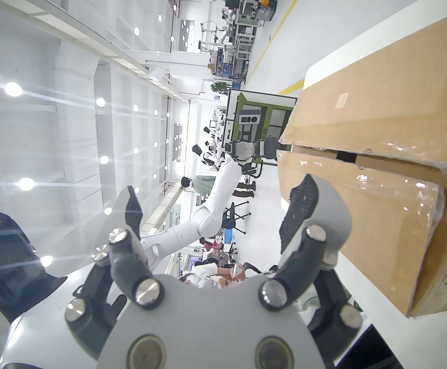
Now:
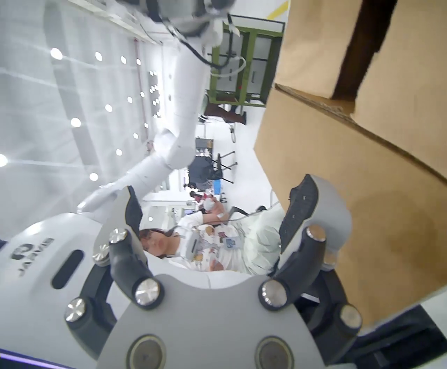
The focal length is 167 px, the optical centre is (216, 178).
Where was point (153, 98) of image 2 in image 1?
[176, 144]
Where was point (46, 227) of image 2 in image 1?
hidden
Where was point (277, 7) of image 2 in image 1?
[291, 85]
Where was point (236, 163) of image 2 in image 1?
[250, 213]
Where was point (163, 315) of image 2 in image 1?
on the gripper
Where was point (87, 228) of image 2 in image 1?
hidden
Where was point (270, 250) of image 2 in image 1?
hidden
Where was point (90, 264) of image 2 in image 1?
hidden
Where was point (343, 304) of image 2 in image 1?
on the gripper
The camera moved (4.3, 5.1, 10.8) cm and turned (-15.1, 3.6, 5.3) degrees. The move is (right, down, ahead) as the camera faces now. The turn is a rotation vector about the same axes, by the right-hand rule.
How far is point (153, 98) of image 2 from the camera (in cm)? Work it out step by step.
Match in image 1: (176, 144)
Lens distortion: small
With the camera's turn undone = (176, 144) rotated by (15.1, -3.6, -5.3) degrees = (155, 98)
Shift in x = 155 − 153 = 2 px, too small to triangulate
Depth ≈ 650.3 cm
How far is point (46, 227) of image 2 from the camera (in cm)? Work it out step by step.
Match in image 1: hidden, so can't triangulate
Depth ≈ 30.8 cm
